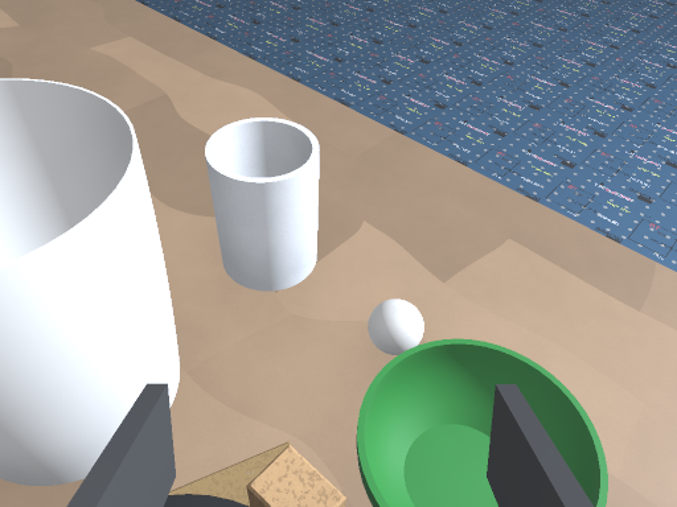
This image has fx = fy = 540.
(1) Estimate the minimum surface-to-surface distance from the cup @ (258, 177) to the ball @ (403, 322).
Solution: 4.5 cm.
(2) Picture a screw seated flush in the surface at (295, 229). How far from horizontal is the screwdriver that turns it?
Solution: 0°.
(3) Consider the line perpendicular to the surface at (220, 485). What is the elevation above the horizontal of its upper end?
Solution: 90°.
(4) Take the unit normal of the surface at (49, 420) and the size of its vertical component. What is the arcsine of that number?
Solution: 3°.
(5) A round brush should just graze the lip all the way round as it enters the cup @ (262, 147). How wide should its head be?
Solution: 4.4 cm.
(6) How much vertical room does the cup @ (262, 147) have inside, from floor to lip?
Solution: 6.5 cm.
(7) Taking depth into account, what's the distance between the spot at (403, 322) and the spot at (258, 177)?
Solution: 10.9 cm.
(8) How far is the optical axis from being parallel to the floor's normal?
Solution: 45°.
